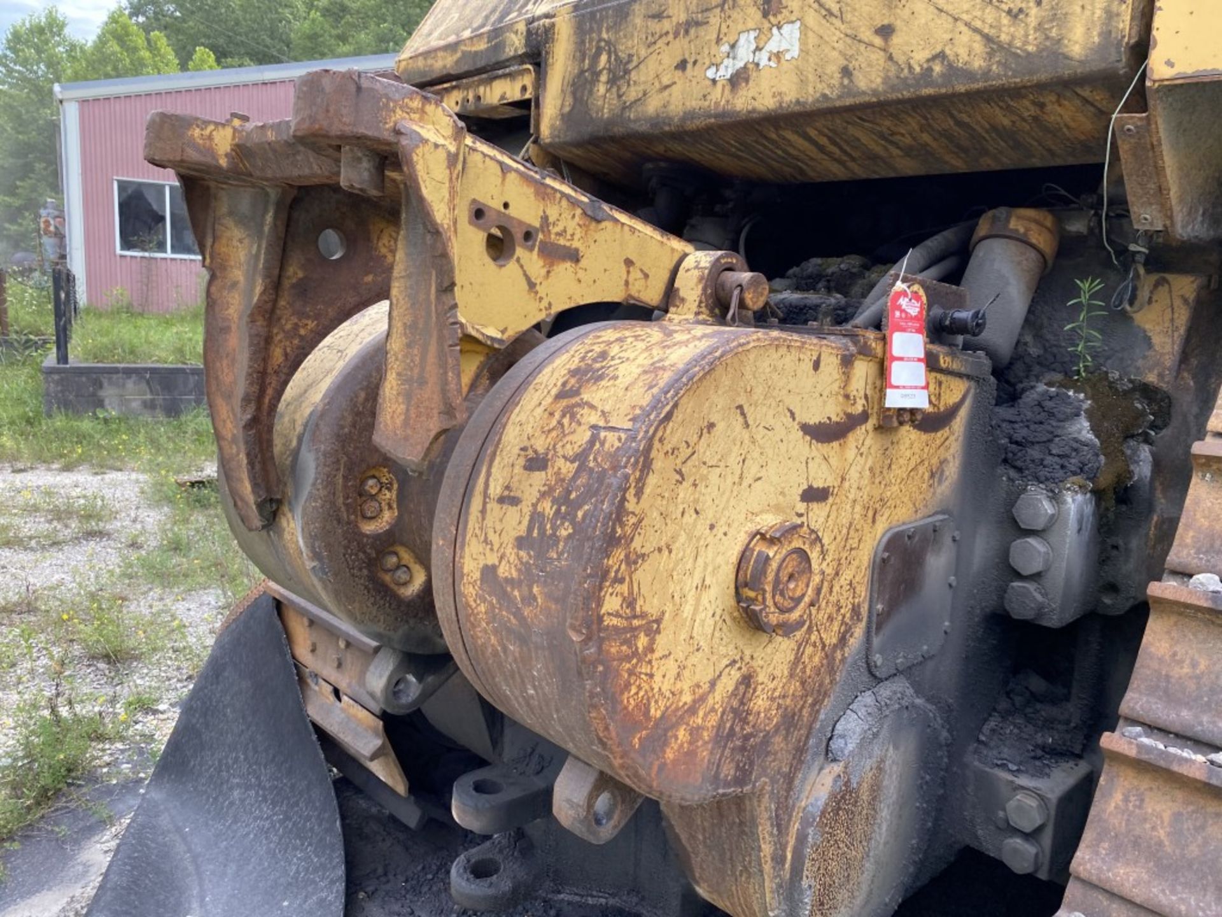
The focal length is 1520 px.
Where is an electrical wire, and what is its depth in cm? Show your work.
Pixel: (1110, 152)
Endpoints: (1112, 262), (1146, 56)
Size in pixels = sqrt((1146 - 1112)^2 + (262 - 56)^2) = 209 px
Actual size ≈ 23.7 cm
Distance = focal length * actual size / size in pixels = 1520 * 23.7 / 209 = 172.4 cm
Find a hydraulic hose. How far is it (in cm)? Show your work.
Pixel: (1007, 274)
Endpoints: (993, 367), (1024, 208)
Size in pixels = sqrt((1024 - 993)^2 + (367 - 208)^2) = 162 px
Actual size ≈ 20.6 cm
Distance = focal length * actual size / size in pixels = 1520 * 20.6 / 162 = 193.3 cm
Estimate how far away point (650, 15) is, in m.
2.03
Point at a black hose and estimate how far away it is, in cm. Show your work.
Pixel: (916, 268)
Endpoints: (849, 324), (974, 223)
Size in pixels = sqrt((974 - 849)^2 + (324 - 223)^2) = 161 px
Actual size ≈ 21.5 cm
Distance = focal length * actual size / size in pixels = 1520 * 21.5 / 161 = 203.0 cm
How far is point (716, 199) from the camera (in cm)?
230.9
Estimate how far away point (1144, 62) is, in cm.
165.3
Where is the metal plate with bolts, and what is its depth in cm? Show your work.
Pixel: (912, 593)
Endpoints: (890, 676), (930, 516)
Size in pixels = sqrt((930 - 890)^2 + (676 - 516)^2) = 165 px
Actual size ≈ 19.3 cm
Distance = focal length * actual size / size in pixels = 1520 * 19.3 / 165 = 177.8 cm
